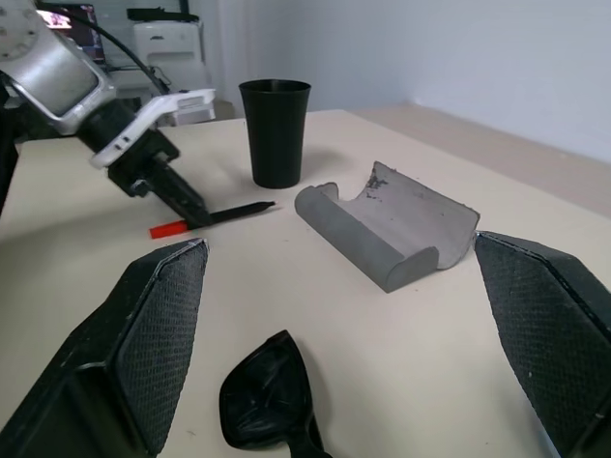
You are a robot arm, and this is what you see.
The distance between the camera and point 446,261 comes out to 328mm.
The distance between the camera and point 266,152 comes out to 436mm.
The distance between the camera and point 570,434 comes out to 66mm.
The distance between the camera and point 560,376 comes out to 68mm.
The distance between the camera and point 426,416 comes out to 204mm.
The distance between the camera and point 603,316 comes out to 62mm.
Point 426,416 lies at a distance from point 446,261 of about 154mm.
